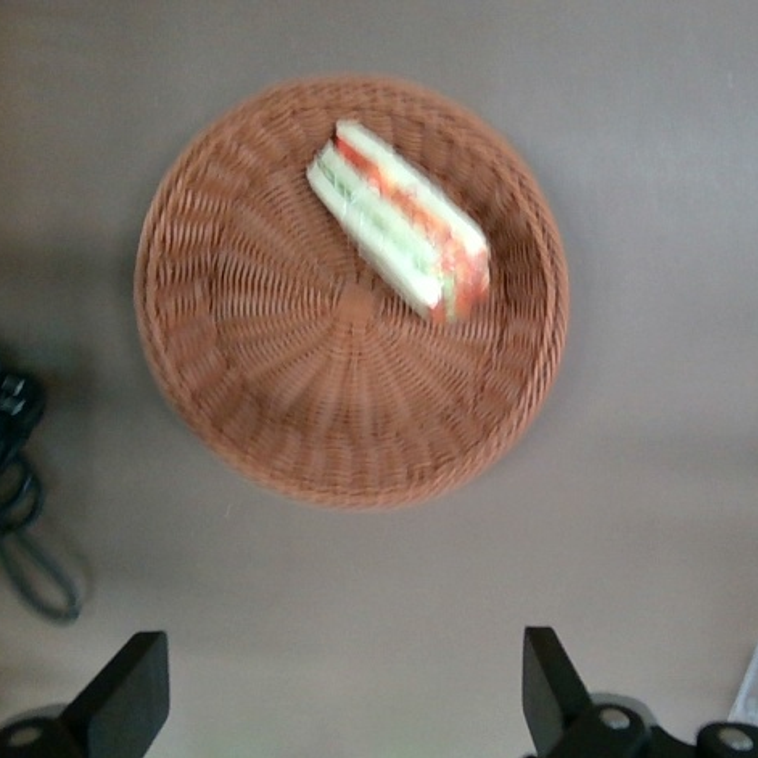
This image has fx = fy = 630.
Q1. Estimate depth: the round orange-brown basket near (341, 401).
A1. 18.9 in

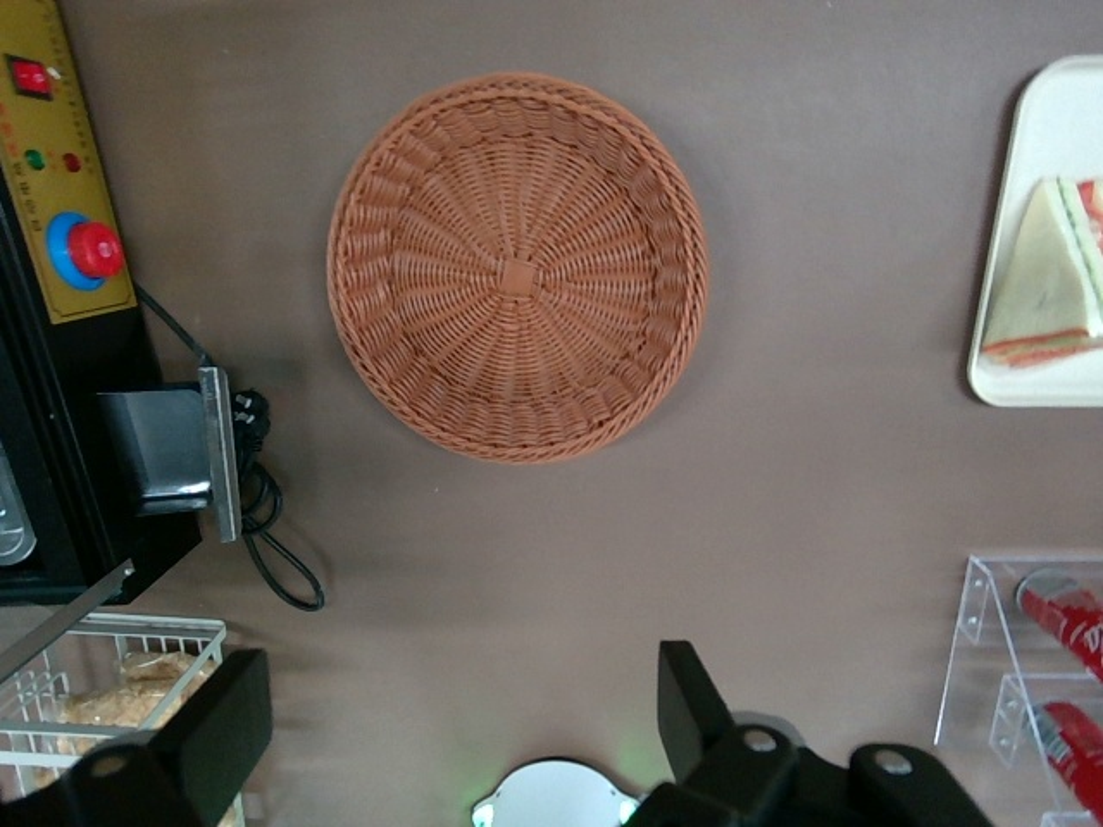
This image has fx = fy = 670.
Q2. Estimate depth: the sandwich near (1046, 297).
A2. 19.4 in

